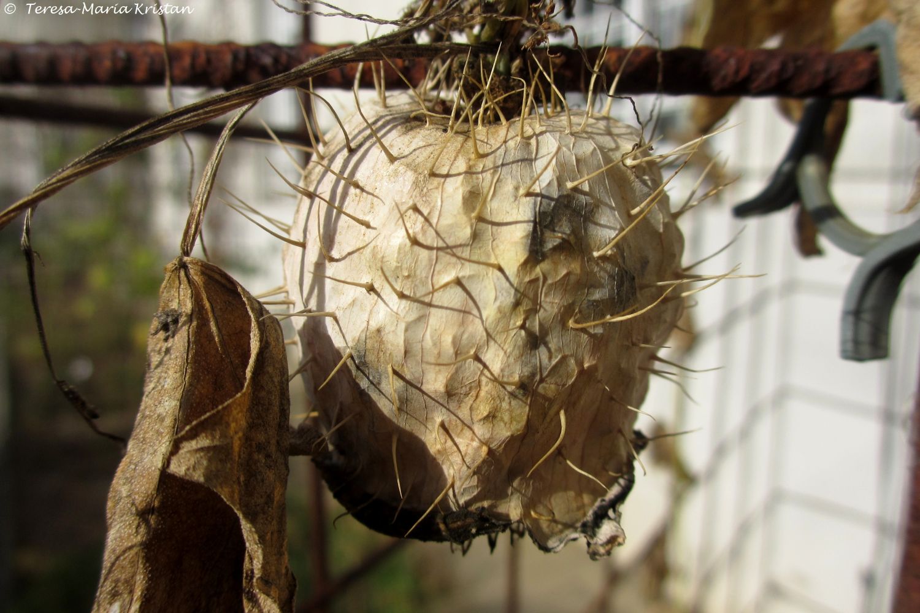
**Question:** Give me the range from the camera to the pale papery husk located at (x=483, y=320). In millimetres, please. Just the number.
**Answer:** 81

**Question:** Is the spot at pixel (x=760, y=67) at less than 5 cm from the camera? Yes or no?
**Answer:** No

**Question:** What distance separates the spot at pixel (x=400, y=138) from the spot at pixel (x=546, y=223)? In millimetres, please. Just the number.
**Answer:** 19

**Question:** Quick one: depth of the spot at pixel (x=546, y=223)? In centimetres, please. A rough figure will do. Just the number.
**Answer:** 8

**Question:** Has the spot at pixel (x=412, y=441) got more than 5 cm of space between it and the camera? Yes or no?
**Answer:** Yes

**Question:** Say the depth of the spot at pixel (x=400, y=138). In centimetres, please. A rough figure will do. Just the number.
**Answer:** 9

